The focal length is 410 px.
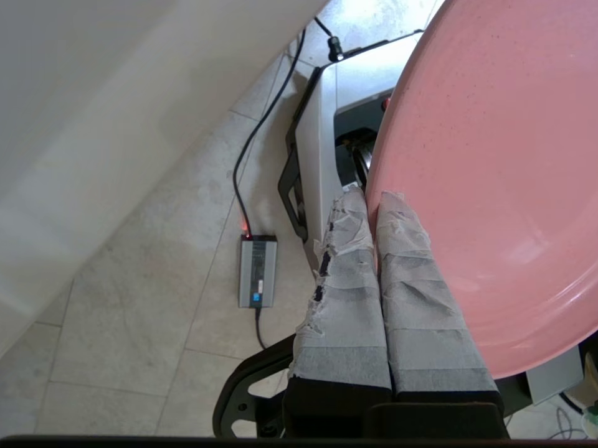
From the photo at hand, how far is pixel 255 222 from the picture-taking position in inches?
45.84

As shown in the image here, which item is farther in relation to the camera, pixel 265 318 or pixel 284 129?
pixel 265 318

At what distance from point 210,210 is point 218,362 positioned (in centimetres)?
49.9

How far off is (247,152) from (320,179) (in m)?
0.284

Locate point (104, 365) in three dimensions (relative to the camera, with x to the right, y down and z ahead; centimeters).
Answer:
(-56.6, 41.6, 123.0)

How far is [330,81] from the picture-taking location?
0.858m

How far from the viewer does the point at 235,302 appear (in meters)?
1.236

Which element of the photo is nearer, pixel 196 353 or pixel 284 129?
pixel 284 129

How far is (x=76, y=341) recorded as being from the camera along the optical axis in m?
1.191

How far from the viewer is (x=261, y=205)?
115.2 cm

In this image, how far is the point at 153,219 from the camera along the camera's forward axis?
111.5 centimetres

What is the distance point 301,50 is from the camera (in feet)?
3.378

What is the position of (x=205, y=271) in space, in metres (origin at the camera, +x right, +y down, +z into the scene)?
(-0.265, 0.137, 1.186)

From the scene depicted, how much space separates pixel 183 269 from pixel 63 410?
1.873 feet

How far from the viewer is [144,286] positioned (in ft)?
3.845

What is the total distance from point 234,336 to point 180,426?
1.210 feet

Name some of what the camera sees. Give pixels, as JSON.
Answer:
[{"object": "pink plate", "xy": [554, 168]}]
